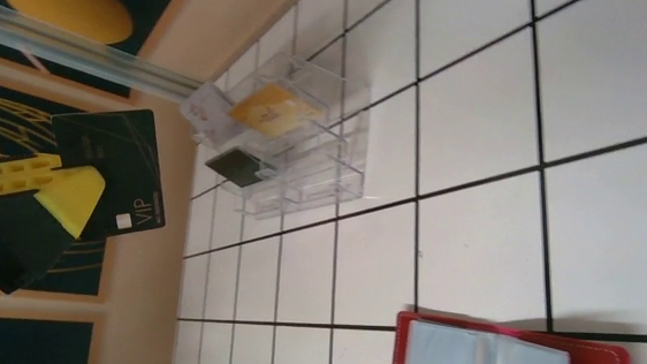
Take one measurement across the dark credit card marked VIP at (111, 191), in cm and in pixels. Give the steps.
True size ≈ 7.9 cm
Endpoints: (102, 112), (116, 235)
Size in pixels = √((116 - 102)² + (235 - 112)²) = 124 px
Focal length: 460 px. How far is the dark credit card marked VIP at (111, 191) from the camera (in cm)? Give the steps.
Distance = focal length · true size / size in pixels = 460 · 7.9 / 124 = 29.3 cm
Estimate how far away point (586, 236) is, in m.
0.25
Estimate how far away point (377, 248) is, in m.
0.38
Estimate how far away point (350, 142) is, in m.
0.43
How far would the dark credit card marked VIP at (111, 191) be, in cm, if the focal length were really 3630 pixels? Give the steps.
Distance = focal length · true size / size in pixels = 3630 · 7.9 / 124 = 231.3 cm
